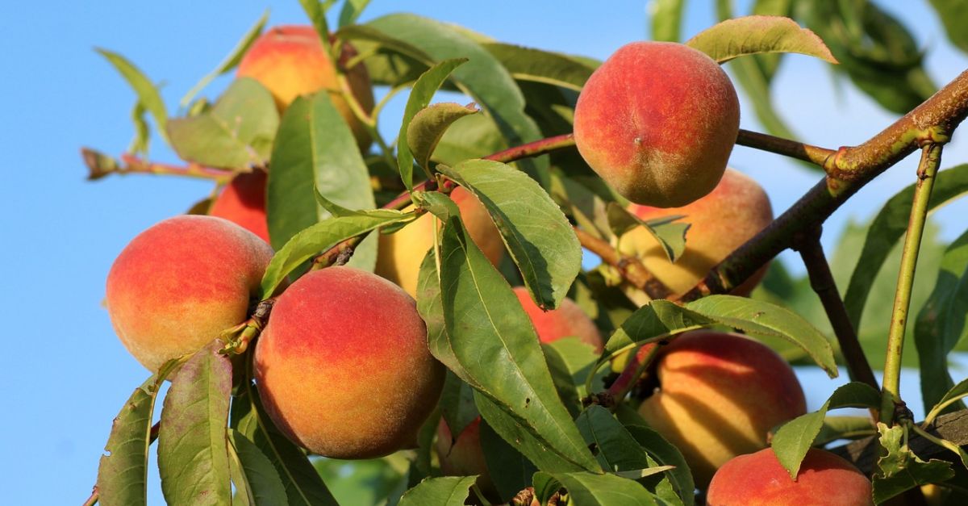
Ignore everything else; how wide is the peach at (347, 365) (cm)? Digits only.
7.0
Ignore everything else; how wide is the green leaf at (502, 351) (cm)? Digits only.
2.9
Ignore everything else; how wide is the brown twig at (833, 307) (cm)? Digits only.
0.8
